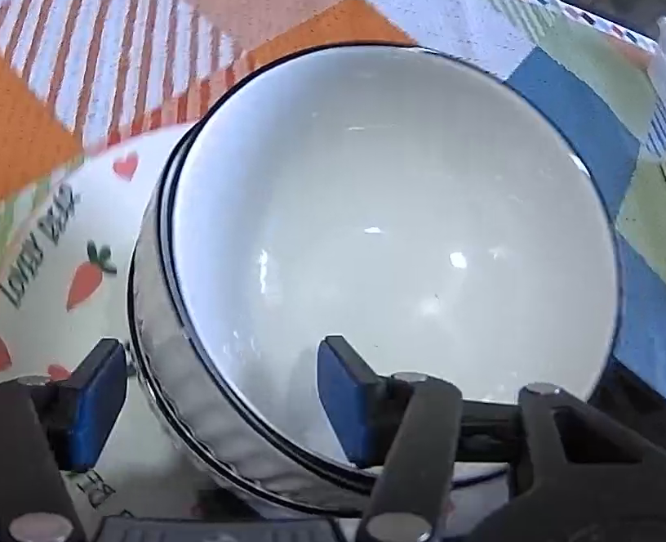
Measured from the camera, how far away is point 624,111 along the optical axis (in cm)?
46.6

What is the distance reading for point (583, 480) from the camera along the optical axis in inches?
2.81

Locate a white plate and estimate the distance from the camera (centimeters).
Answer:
(52, 269), 19.0 centimeters

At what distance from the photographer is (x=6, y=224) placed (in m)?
0.23

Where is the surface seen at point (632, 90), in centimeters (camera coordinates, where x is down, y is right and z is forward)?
(-15.3, 28.1, 49.3)

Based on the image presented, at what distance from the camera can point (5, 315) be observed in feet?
0.55

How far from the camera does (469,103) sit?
0.520ft

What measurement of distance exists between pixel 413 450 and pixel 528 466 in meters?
0.02

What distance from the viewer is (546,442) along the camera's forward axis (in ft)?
0.27

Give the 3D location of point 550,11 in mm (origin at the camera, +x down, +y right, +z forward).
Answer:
(-232, 214, 510)

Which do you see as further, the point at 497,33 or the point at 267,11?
the point at 497,33

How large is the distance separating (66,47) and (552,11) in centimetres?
43.8

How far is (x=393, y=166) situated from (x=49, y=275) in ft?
0.39

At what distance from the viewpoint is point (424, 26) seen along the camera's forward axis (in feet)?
1.37

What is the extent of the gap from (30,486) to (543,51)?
0.50 metres

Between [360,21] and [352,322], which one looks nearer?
[352,322]

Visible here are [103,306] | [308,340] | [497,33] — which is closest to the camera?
[308,340]

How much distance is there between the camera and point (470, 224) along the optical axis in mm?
172
